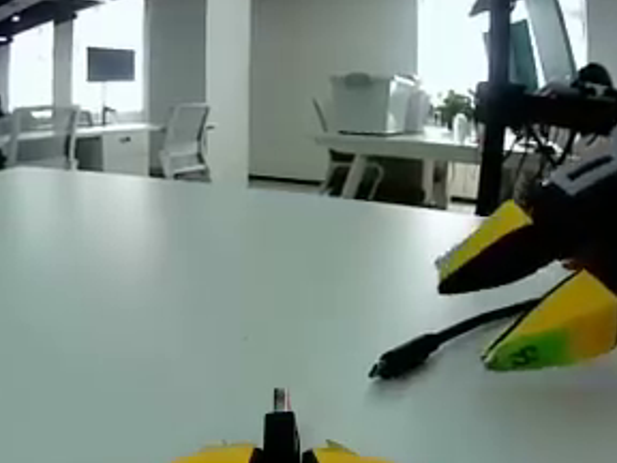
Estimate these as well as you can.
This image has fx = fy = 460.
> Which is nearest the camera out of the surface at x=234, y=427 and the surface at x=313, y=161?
the surface at x=234, y=427
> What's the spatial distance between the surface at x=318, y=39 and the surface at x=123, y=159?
3.00 m
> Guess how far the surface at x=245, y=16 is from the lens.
4.06 m
